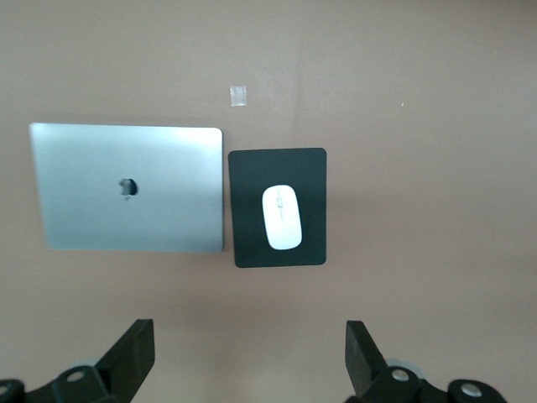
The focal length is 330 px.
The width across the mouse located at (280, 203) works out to six centimetres.
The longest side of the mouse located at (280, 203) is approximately eleven centimetres.
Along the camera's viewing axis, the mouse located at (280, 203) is fifty-four centimetres out.
